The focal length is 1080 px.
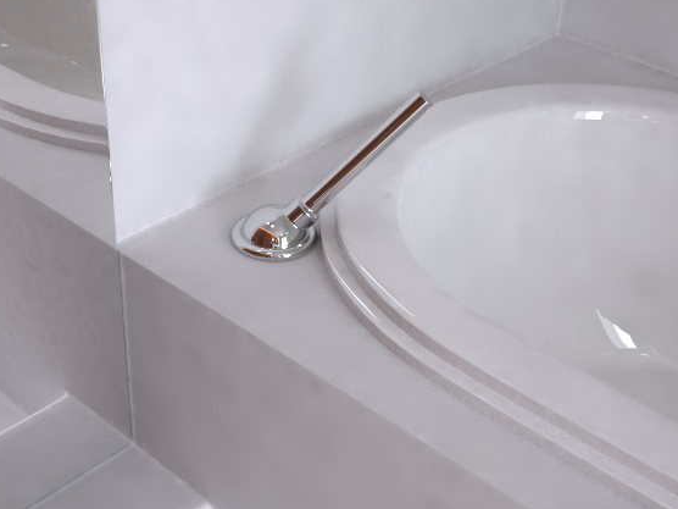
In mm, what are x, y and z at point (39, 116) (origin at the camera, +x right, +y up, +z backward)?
(-325, 150, -1168)

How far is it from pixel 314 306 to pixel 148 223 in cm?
27

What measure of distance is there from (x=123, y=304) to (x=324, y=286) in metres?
0.28

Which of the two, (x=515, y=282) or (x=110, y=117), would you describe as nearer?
(x=110, y=117)

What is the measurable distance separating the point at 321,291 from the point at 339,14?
441mm

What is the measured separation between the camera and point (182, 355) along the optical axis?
135cm

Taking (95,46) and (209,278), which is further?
(209,278)

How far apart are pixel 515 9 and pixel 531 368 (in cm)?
92

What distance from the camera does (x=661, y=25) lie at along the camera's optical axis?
188 centimetres

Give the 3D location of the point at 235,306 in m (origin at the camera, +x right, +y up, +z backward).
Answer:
(-0.12, -0.06, -1.27)

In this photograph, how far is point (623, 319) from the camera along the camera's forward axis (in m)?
1.82

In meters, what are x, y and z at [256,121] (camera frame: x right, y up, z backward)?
(-0.11, 0.18, -1.48)

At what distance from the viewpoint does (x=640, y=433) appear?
107 centimetres

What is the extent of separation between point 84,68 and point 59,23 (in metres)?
0.07

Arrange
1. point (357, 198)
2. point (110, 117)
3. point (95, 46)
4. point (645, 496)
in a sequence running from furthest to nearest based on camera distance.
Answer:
point (357, 198), point (110, 117), point (95, 46), point (645, 496)

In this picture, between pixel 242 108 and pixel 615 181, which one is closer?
pixel 242 108

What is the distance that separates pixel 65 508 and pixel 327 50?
2.37 feet

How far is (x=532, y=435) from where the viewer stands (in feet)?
3.60

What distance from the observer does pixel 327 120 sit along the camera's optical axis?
160 centimetres

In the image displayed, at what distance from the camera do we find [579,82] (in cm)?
185

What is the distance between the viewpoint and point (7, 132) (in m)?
1.14

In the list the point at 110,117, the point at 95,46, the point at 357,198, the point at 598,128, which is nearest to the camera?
the point at 95,46

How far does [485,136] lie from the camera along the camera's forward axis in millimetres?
1652
